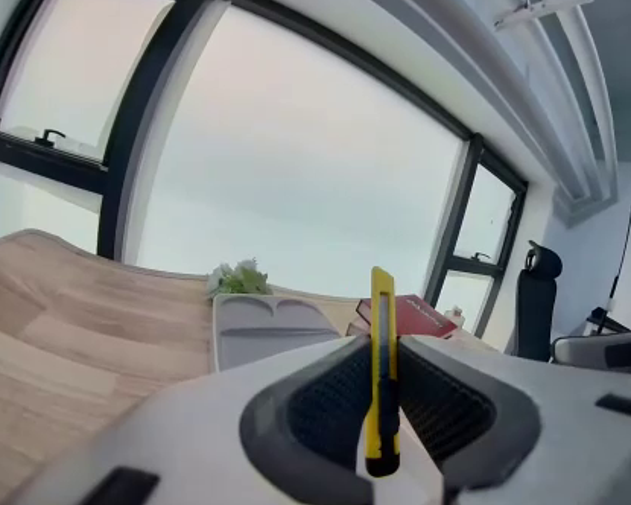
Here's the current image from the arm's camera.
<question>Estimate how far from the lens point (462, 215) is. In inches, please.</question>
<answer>47.8 in</answer>
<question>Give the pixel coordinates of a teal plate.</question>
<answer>can't see any teal plate</answer>
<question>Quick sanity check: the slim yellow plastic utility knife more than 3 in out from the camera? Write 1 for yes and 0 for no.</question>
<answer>1</answer>
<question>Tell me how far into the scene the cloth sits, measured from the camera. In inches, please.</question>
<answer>cloth not found</answer>
